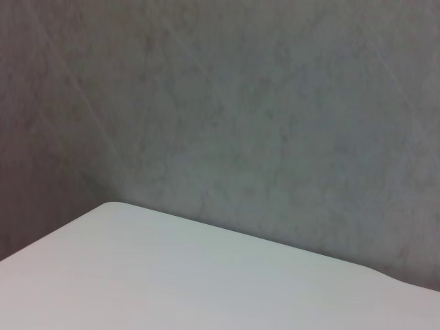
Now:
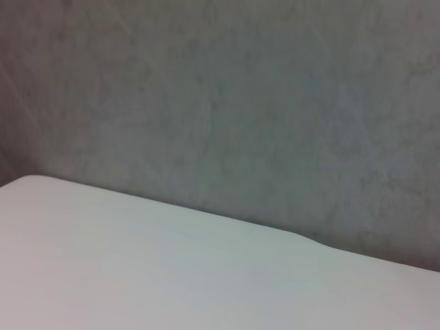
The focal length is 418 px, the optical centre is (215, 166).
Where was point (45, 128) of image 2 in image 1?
[125, 159]
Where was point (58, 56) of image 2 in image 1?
[140, 94]
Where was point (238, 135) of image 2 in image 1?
[307, 166]
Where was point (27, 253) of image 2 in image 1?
[116, 276]
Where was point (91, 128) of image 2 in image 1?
[167, 159]
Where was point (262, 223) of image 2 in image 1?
[331, 255]
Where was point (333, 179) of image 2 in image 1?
[405, 212]
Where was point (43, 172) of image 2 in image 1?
[122, 199]
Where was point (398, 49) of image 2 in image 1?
out of view
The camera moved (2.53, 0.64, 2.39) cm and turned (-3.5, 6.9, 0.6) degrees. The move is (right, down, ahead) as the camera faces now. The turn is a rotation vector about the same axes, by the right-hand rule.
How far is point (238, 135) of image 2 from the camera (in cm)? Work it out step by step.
Match in image 1: (307, 166)
Lens distortion: small
With the camera's turn undone = (307, 166) rotated by (3.5, -6.9, -0.6) degrees = (255, 140)
Shift in x = 255 - 238 = 17 px
Pixels from centre = 255 - 215 = 40 px
Depth = (focal length · move right - pixels from centre · move ahead) / shift = (418 · 2.53 - 40 · 2.39) / 17 = (1057.54 - 95.6) / 17 = 961.94 / 17 = 56.6 cm
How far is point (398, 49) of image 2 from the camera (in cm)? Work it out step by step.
Match in image 1: out of view, so can't triangulate
Depth ≈ 51.7 cm
